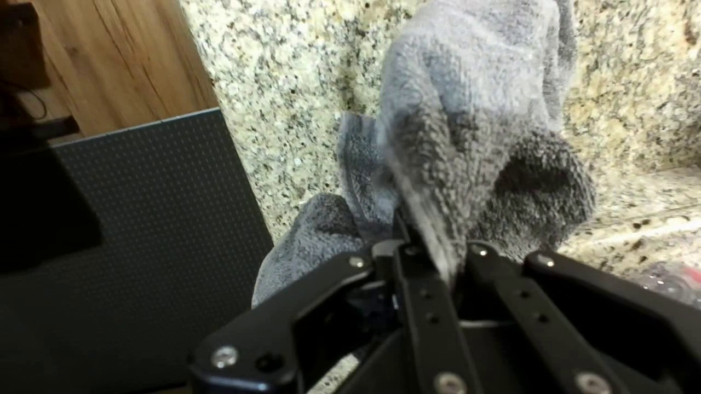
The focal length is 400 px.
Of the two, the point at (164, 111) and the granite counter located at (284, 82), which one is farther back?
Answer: That would be the point at (164, 111).
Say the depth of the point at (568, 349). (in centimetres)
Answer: Maybe 7.8 centimetres.
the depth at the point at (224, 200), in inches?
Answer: Close to 57.9 inches.
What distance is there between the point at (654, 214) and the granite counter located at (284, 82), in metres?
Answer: 0.431 metres or so.
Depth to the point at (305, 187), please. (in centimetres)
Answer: Maybe 49.5 centimetres.
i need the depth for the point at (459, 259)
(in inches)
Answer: About 5.0 inches from the camera.
